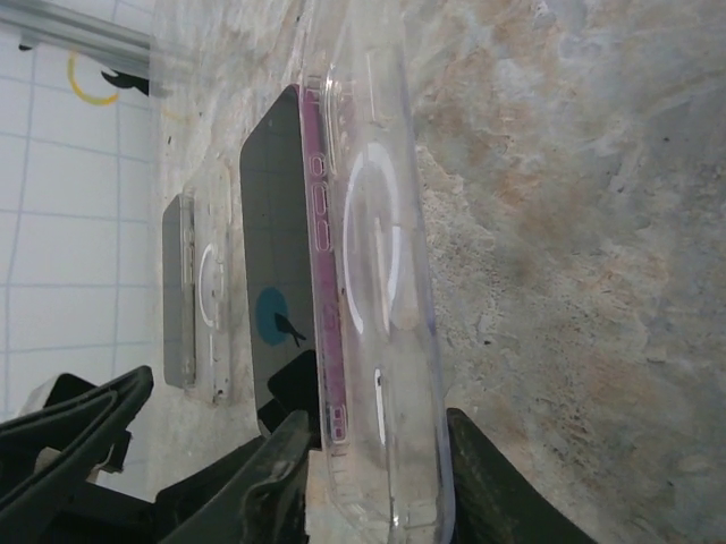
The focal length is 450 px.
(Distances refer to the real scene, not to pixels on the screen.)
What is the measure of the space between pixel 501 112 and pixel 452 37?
0.105 ft

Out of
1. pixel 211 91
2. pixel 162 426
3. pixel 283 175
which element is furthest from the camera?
pixel 162 426

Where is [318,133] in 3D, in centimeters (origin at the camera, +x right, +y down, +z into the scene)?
(-1.9, -5.4, 17.1)

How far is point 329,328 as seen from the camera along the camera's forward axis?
0.493 feet

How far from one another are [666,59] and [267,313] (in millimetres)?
162

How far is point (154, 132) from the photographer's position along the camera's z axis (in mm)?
495

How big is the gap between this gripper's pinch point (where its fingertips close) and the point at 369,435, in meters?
0.039

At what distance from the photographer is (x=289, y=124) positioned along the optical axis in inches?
7.18

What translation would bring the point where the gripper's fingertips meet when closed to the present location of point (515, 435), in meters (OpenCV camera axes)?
(0.032, 0.003, 0.008)

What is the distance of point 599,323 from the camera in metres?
0.088

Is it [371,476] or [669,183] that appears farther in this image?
[371,476]

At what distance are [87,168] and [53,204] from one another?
6.2cm

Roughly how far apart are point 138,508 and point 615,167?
0.811 ft

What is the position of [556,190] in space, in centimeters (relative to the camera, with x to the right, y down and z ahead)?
(4.1, -1.8, 9.7)

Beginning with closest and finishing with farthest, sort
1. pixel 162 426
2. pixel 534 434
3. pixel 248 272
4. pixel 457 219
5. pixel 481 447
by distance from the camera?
pixel 481 447 < pixel 534 434 < pixel 457 219 < pixel 248 272 < pixel 162 426

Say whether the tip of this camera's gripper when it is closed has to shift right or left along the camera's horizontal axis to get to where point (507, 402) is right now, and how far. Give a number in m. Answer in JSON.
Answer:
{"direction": "right", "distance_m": 0.031}

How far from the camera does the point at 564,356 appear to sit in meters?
0.094

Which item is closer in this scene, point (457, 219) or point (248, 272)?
point (457, 219)

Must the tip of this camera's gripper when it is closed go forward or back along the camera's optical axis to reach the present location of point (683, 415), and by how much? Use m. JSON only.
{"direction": "back", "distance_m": 0.019}

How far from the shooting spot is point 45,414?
0.172 metres

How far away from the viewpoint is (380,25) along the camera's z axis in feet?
0.499

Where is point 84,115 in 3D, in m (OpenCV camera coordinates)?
(-0.359, -0.200, 0.557)

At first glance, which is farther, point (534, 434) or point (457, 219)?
point (457, 219)

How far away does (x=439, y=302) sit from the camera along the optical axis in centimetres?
12.4

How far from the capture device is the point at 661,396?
79 mm

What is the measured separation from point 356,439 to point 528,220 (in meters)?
0.084

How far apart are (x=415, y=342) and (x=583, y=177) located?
6.0 centimetres
